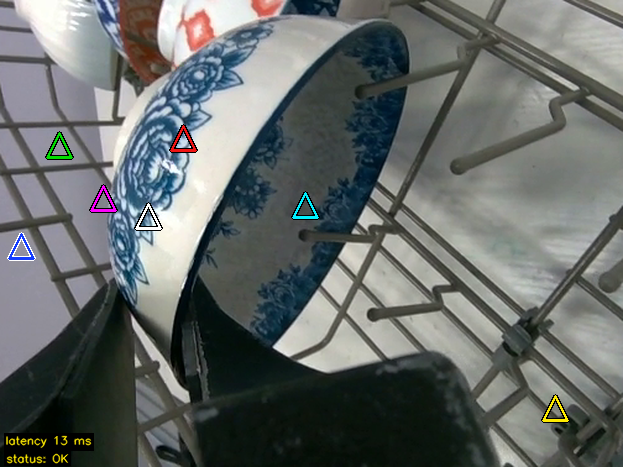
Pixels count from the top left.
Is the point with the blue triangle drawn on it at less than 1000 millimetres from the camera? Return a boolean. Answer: True
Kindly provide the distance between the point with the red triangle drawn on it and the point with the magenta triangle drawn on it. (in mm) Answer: My estimate is 551 millimetres.
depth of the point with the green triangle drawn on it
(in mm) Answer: 578 millimetres.
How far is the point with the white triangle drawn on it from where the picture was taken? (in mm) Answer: About 114 millimetres from the camera.
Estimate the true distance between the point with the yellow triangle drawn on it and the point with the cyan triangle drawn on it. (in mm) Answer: That's roughly 160 millimetres.
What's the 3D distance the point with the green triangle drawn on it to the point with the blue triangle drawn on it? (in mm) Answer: I get 128 millimetres.
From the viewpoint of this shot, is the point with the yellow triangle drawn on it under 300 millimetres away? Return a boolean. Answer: True
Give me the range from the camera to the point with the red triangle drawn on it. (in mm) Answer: Roughly 110 millimetres.
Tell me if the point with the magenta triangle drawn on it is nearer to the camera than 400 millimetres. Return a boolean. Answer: False
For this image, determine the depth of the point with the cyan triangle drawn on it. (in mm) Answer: The camera is 221 millimetres from the point with the cyan triangle drawn on it.
